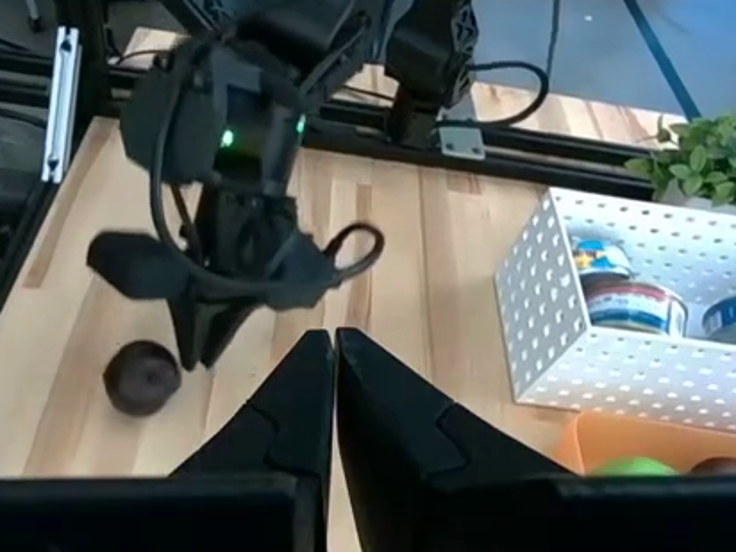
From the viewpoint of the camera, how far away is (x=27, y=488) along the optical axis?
0.033 meters

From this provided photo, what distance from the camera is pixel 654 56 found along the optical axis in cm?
285.2

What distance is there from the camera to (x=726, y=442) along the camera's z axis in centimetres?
48.4

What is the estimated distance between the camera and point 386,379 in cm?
8.5

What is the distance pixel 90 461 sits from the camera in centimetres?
40.3

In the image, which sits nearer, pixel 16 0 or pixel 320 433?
pixel 320 433

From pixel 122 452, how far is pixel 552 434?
34.7cm

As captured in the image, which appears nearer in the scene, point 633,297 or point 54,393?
point 54,393

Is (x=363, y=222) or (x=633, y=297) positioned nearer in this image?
(x=633, y=297)

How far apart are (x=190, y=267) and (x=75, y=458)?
0.181 metres

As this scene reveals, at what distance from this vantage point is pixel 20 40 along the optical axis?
1.939 metres

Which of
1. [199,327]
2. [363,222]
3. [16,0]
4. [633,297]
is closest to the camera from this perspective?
[199,327]

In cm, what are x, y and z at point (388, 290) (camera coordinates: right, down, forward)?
(1.7, 1.3, 56.4)

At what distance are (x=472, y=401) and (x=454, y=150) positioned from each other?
0.297 metres

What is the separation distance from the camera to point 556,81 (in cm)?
253.9

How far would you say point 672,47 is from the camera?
9.610 ft

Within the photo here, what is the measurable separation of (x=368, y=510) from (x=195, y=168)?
253 mm

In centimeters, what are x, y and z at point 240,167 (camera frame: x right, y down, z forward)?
(-7.8, -6.7, 34.8)

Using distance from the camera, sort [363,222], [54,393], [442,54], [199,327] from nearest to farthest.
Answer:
[199,327]
[54,393]
[442,54]
[363,222]

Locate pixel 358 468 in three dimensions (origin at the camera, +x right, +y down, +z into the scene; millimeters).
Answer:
(-2, 29, 89)

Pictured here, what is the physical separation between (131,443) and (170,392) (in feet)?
0.161

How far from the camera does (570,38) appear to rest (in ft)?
9.193

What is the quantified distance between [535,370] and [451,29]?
1.011ft
